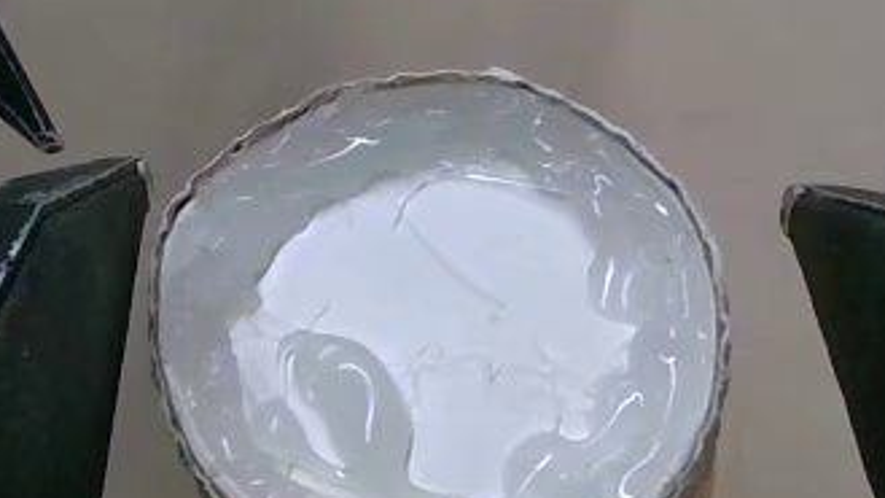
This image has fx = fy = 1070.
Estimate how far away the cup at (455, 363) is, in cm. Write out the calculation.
Physical size ≈ 5.9 cm
Edges: (154, 363), (727, 363)
Size in pixels = 727 - 154 = 573 px
Distance from the camera = focal length · physical size / size in pixels = 1070 · 5.9 / 573 = 11.0 cm
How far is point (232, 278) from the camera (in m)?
0.117
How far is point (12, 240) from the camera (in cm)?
7.3
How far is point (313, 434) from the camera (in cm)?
10.6
